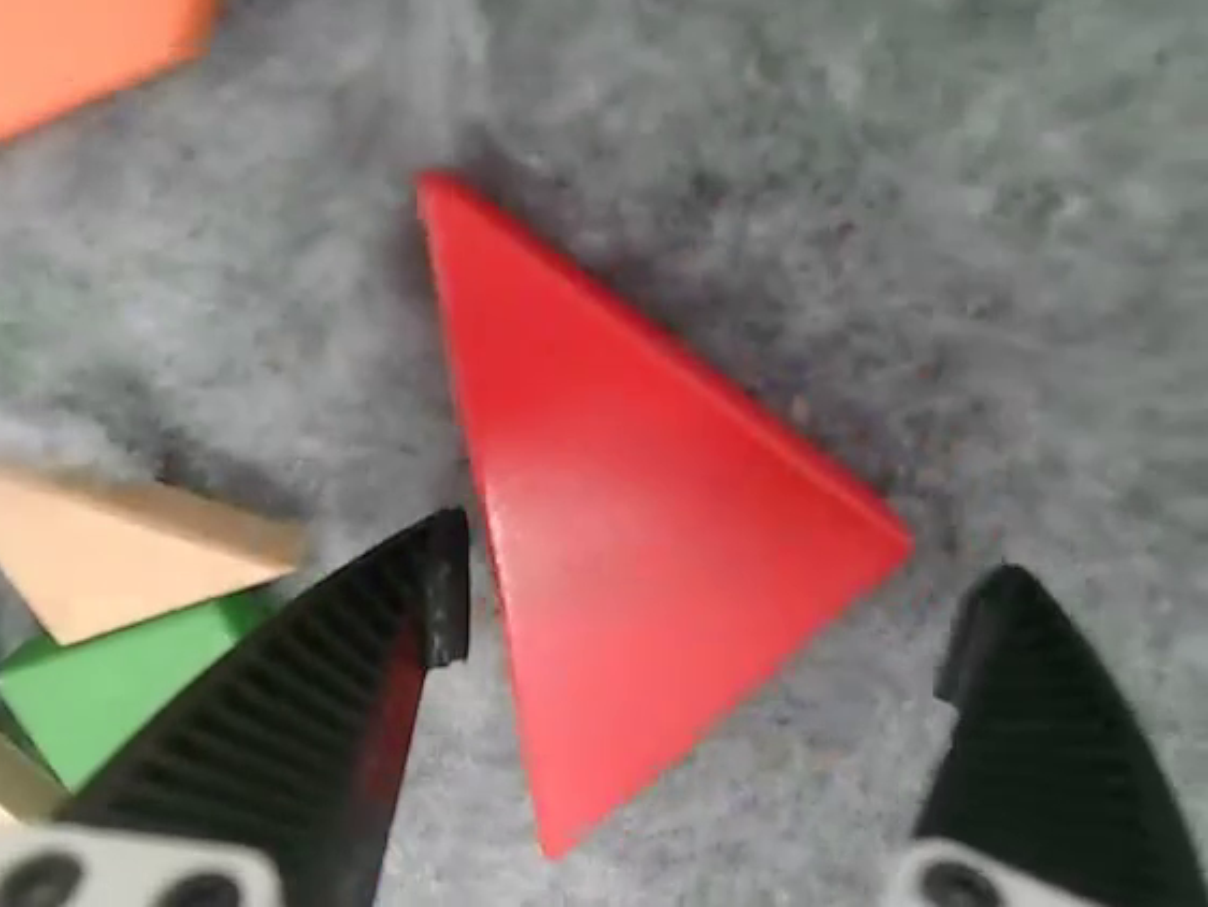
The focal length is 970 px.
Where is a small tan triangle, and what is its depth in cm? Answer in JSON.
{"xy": [91, 544], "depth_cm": 12.0}
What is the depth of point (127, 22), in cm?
9.5
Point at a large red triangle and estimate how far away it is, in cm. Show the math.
Location: (628, 521)
Edge pixels: (483, 517), (821, 453)
Size in the image = √((821 - 483)² + (517 - 453)²) = 344 px
Real size ≈ 3.9 cm
Distance from the camera = focal length · real size / size in the image = 970 · 3.9 / 344 = 11.0 cm
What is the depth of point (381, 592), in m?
0.109
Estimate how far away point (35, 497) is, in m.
0.118
